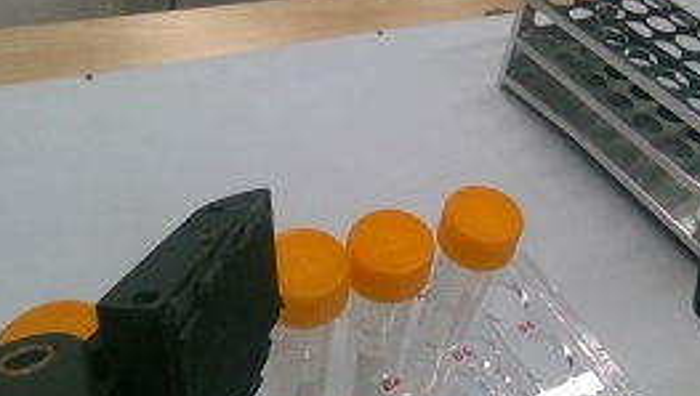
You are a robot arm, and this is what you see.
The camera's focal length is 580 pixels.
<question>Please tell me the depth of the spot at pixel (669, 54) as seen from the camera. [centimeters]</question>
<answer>31.0 centimeters.</answer>
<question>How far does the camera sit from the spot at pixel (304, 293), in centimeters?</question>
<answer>12.3 centimeters.</answer>
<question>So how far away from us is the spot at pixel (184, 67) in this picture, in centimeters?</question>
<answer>38.9 centimeters.</answer>
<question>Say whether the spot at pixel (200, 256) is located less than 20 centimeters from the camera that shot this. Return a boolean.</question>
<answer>True</answer>
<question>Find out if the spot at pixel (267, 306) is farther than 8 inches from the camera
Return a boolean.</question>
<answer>False</answer>
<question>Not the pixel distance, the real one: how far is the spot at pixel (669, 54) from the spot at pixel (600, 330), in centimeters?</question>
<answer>16.6 centimeters.</answer>
